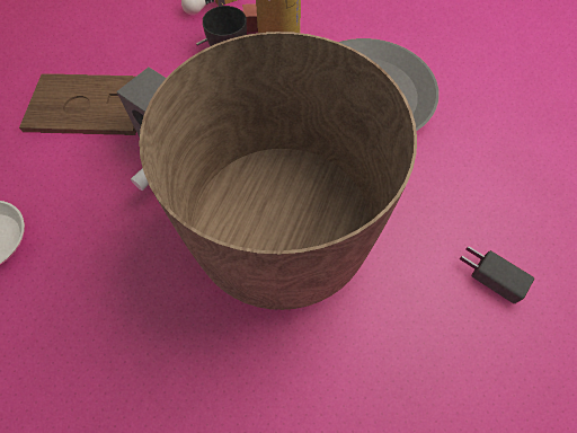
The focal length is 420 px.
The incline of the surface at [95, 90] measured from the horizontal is 0°.
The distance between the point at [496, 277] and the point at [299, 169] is 219 millimeters.
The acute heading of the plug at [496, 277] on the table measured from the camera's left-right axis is 38°.
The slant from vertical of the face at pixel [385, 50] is 57°.
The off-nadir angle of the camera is 27°.
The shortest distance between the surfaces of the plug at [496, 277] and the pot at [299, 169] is 84 millimeters.
